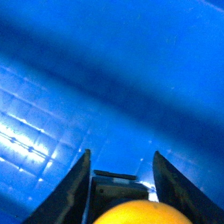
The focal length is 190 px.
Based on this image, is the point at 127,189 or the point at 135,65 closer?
the point at 127,189

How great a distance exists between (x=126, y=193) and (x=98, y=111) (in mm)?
116

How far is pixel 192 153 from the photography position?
199mm

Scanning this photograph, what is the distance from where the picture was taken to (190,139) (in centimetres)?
20.1

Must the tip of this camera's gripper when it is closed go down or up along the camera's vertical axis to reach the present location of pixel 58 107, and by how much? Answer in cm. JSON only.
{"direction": "up", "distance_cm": 3.1}

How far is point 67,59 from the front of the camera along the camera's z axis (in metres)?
0.206

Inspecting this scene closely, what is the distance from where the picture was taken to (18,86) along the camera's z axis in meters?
0.199

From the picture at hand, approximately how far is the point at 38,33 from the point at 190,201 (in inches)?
8.45

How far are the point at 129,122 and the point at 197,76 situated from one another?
0.290 ft

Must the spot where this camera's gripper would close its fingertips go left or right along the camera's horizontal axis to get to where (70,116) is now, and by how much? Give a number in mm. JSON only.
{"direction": "left", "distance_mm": 48}

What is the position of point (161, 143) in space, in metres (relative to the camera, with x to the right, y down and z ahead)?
(0.051, 0.033, 0.199)

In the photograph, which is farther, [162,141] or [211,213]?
[162,141]

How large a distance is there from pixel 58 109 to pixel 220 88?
17.4 centimetres

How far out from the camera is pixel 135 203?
0.061m

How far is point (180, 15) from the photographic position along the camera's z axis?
212 millimetres

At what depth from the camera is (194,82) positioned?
207 mm

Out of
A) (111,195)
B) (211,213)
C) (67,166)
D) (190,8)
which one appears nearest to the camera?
(211,213)

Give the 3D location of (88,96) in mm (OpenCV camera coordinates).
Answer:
(-25, -16, 202)

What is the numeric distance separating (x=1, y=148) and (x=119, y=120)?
4.96 inches

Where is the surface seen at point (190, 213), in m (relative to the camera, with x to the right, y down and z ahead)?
(0.028, 0.036, 0.066)

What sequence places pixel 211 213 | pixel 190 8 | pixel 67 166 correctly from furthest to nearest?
1. pixel 190 8
2. pixel 67 166
3. pixel 211 213

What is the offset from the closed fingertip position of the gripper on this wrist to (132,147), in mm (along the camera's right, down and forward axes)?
(16, 11, 96)

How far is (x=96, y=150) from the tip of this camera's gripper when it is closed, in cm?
9.7

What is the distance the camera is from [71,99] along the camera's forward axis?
0.201m

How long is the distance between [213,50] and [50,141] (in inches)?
7.88

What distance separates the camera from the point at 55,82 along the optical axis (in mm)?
202

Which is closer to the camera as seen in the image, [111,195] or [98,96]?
[111,195]
